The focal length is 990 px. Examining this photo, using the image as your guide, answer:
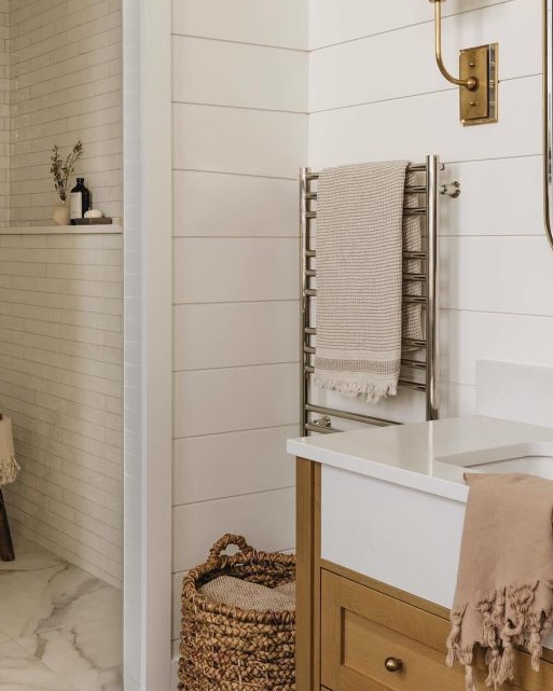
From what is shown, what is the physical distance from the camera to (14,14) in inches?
159

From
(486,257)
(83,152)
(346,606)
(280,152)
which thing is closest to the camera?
(346,606)

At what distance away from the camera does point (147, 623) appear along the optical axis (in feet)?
8.33

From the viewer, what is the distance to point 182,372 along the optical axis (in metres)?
2.56

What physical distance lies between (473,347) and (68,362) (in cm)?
174

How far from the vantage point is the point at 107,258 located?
3.28 m

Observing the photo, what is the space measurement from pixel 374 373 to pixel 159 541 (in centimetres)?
70

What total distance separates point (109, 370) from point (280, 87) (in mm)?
1143

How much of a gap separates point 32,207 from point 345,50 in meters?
1.81

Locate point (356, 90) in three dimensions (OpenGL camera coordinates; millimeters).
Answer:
(213, 680, -2607)

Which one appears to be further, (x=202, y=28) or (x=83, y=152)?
(x=83, y=152)

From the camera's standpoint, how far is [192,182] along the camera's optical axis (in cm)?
255

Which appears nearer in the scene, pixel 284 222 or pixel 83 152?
pixel 284 222

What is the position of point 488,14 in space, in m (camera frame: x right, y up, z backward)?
(0.48, 0.75, -2.22)

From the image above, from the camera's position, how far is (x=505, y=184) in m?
2.21

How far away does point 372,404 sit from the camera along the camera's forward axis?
8.65 ft

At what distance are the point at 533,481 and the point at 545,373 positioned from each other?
0.63 meters

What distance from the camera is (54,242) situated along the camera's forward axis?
3.61 meters

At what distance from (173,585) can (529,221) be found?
4.19 ft

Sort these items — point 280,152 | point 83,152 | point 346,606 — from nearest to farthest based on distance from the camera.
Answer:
point 346,606
point 280,152
point 83,152

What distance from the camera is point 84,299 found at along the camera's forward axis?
344 centimetres

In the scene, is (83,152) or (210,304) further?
(83,152)

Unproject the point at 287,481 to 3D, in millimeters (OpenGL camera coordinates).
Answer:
(29, -381, -2813)
